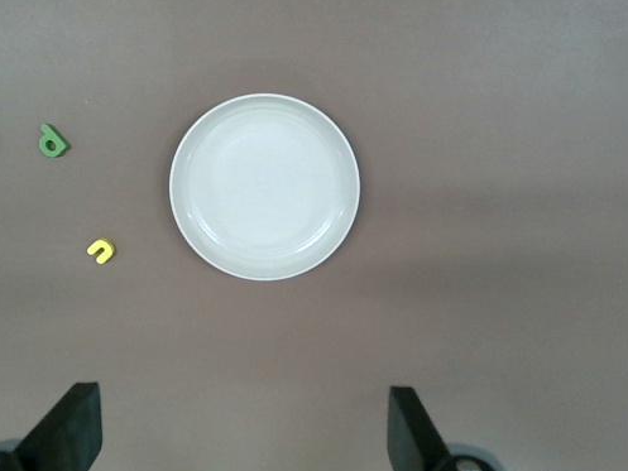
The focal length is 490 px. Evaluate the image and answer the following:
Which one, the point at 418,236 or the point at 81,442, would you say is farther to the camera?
the point at 418,236

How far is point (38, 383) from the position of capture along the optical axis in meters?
0.574

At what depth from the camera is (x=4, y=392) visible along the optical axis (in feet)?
1.882

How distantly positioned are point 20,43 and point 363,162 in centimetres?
37.4

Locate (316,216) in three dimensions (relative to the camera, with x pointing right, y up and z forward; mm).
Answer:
(2, 21, 539)

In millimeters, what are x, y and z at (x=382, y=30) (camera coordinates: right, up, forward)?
(69, 209, 496)

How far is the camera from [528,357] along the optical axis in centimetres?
61.5

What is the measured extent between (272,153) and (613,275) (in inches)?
16.67

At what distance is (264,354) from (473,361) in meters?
0.253

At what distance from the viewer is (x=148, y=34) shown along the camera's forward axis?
18.74 inches

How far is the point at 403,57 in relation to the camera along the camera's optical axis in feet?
1.656

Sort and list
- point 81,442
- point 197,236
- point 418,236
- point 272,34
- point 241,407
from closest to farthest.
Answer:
point 81,442 < point 272,34 < point 197,236 < point 418,236 < point 241,407

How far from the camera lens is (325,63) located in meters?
0.499

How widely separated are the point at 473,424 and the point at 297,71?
482 mm

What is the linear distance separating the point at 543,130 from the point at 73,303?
1.836 feet

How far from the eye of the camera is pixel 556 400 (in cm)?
63.6

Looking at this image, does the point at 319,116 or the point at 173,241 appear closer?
the point at 319,116

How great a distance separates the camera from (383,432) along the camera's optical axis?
0.630 metres

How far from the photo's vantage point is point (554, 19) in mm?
508

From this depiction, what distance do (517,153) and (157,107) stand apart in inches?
15.35

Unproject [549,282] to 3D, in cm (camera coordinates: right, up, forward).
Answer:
(27.3, -5.4, 59.0)

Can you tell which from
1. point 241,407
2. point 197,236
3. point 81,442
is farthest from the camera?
point 241,407
